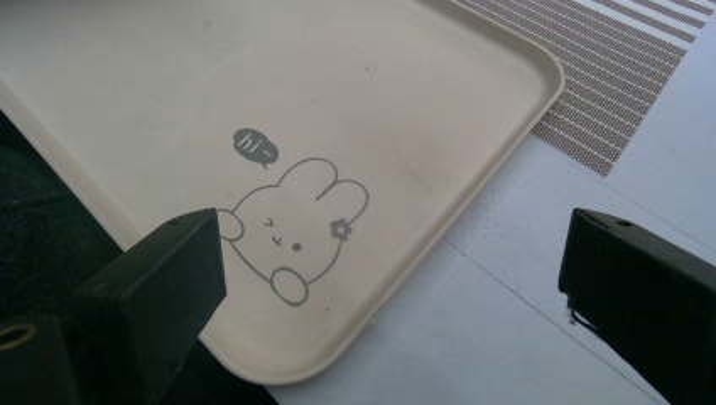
Query: Which is closer to the camera if you compare point (323, 289) and the placemat at (608, 76)? Reply in plain English.
Result: Going with point (323, 289).
Query: What's the camera's distance to the tray at (338, 76)? Reply in plain English.
Result: 24.3 centimetres.
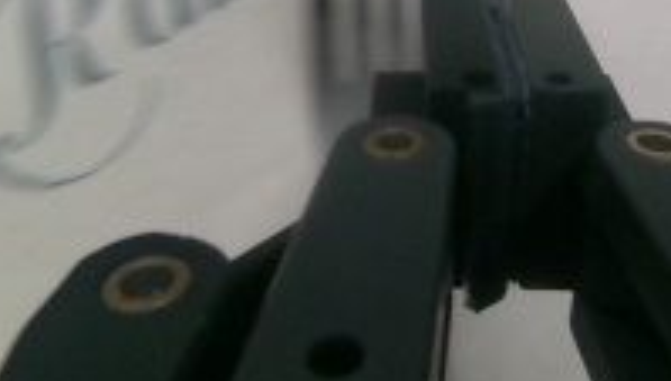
Query: Which is closer to the camera if you compare point (274, 355) and point (281, 156)? Reply in plain English.
Result: Going with point (274, 355).
Query: What's the camera's distance to point (48, 102)? Reply in plain English.
Result: 11.9 centimetres.
